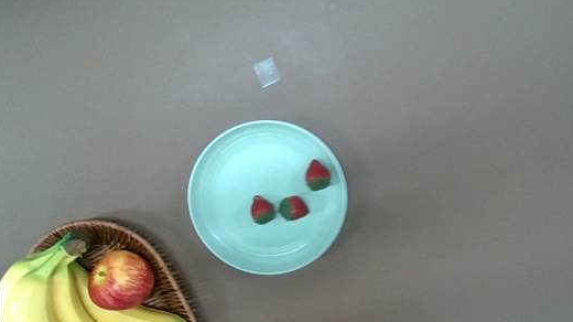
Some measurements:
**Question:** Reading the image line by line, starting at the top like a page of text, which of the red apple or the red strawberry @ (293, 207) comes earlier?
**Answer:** the red strawberry

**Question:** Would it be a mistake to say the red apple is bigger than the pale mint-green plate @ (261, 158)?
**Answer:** yes

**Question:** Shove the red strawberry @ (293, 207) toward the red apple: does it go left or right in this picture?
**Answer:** left

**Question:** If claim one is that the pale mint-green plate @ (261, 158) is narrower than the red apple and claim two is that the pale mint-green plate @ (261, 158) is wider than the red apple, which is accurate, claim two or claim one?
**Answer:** claim two

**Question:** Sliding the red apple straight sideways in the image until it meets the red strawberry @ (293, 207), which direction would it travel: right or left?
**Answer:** right

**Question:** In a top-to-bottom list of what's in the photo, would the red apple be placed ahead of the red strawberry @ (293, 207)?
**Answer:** no

